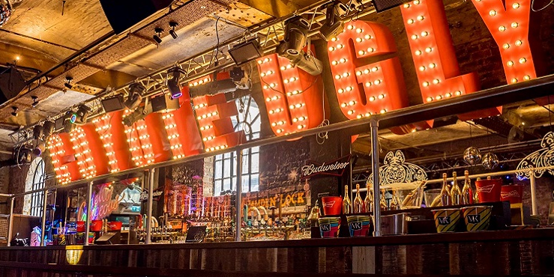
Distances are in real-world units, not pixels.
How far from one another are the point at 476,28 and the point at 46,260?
6.27 metres

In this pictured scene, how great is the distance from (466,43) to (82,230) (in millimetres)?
6250

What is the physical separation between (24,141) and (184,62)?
28.1ft

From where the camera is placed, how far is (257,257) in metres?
3.78

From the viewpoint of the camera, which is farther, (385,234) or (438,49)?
(438,49)

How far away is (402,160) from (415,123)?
636mm

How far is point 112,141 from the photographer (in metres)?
11.9

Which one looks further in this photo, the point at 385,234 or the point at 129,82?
the point at 129,82

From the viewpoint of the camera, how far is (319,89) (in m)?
8.72

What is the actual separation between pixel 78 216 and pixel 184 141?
431cm

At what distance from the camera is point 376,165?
316 centimetres

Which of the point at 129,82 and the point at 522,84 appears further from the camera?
the point at 129,82

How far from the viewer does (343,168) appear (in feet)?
26.8

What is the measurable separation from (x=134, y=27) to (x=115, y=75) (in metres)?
3.78

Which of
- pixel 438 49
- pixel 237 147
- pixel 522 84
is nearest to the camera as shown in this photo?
pixel 522 84

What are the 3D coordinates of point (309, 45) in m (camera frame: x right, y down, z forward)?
(0.51, -1.43, 8.37)

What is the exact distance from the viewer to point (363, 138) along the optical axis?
36.5ft

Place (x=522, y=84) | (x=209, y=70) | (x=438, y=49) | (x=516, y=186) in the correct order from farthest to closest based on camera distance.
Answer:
1. (x=209, y=70)
2. (x=438, y=49)
3. (x=516, y=186)
4. (x=522, y=84)

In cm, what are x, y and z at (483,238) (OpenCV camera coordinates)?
(100, 49, 267)

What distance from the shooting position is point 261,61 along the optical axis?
28.6ft

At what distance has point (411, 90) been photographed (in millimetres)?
8341

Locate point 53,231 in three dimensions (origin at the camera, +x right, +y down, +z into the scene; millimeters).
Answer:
(-5028, 2100, 12306)

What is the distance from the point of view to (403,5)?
683 cm
